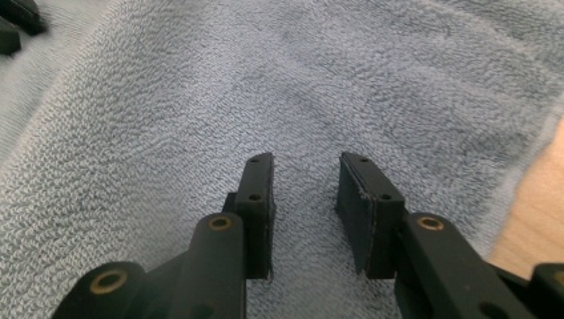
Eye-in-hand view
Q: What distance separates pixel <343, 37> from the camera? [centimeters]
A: 16.9 cm.
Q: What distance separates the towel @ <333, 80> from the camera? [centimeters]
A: 15.6 cm.
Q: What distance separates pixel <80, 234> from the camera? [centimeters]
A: 11.7 cm.
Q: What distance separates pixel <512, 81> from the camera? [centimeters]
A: 15.2 cm.
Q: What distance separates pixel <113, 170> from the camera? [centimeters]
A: 13.3 cm.
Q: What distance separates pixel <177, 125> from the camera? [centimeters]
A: 14.8 cm.
